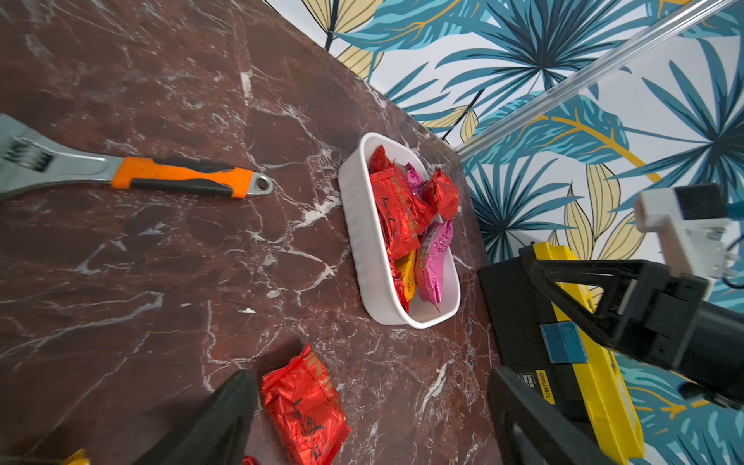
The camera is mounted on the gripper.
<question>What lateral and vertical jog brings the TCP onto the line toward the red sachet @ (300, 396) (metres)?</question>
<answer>left by 0.060 / down by 0.132</answer>
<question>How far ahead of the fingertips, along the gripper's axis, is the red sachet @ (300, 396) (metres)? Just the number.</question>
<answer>0.078</answer>
